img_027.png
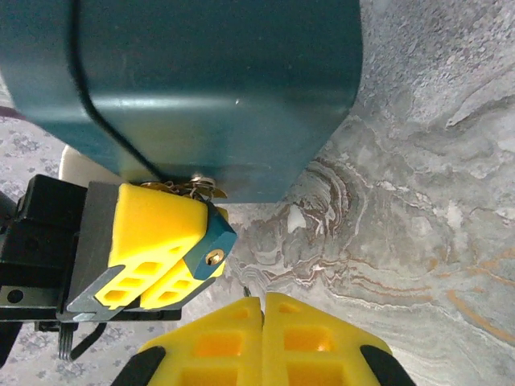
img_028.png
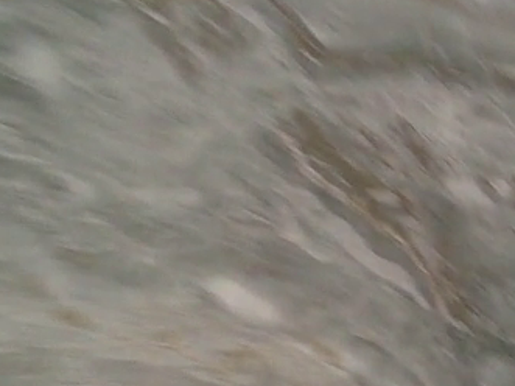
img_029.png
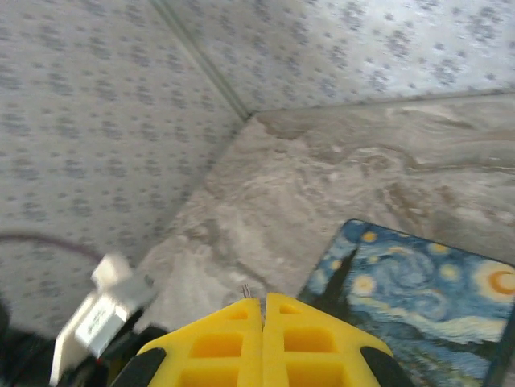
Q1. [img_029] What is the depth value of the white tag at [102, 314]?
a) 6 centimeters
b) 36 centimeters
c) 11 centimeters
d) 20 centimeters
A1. d) 20 centimeters

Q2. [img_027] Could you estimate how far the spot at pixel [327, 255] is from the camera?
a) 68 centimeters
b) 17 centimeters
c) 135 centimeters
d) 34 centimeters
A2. b) 17 centimeters

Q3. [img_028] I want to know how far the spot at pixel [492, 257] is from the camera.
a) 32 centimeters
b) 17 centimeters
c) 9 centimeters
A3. a) 32 centimeters

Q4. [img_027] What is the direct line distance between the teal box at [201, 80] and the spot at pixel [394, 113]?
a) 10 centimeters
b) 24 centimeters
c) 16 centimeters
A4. a) 10 centimeters

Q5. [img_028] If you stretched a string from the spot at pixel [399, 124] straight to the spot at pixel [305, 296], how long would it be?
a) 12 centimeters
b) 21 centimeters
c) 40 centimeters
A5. a) 12 centimeters

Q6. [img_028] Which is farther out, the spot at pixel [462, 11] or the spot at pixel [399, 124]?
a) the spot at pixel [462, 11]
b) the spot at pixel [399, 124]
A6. a) the spot at pixel [462, 11]

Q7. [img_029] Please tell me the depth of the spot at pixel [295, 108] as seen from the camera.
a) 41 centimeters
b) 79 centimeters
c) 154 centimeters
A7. b) 79 centimeters

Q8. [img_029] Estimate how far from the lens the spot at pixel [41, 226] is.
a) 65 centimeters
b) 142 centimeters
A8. a) 65 centimeters

